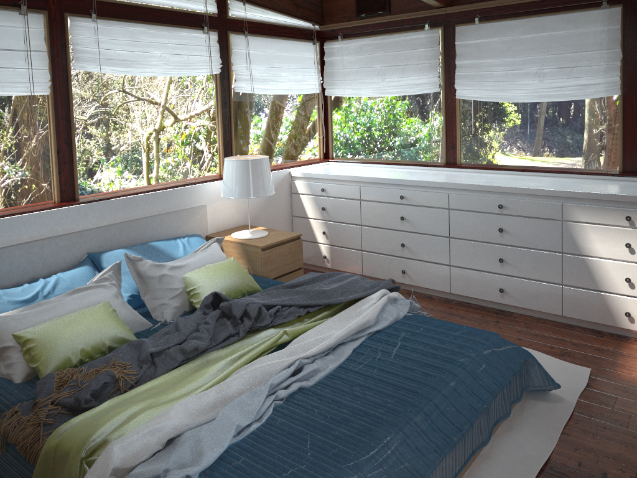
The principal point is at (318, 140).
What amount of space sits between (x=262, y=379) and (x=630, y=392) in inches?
73.4

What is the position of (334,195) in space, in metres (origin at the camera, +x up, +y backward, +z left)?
(-0.46, -4.61, -0.14)

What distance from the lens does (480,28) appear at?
4369mm

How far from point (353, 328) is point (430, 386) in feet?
1.64

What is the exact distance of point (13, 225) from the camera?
3.07 meters

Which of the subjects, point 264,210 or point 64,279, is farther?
point 264,210

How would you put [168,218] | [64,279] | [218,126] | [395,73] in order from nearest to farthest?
[64,279], [168,218], [218,126], [395,73]

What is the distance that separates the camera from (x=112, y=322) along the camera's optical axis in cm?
267

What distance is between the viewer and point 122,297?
3.00 m

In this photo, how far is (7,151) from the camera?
317cm

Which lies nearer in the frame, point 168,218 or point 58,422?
point 58,422

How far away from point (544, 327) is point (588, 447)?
1.25 m

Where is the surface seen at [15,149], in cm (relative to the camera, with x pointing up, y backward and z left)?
(-5, -320, 179)

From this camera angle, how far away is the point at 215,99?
4.40m

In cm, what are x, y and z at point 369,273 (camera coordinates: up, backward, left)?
(-109, -444, -42)

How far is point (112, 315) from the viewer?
8.90 feet

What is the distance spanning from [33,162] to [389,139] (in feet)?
9.79

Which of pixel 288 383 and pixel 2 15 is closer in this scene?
pixel 288 383

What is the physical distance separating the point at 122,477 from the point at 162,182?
248 cm

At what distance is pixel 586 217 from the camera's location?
3.39 meters

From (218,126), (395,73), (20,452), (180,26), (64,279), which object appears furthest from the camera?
(395,73)

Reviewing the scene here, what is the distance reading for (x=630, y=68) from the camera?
3.80 m

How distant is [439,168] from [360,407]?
9.16 feet
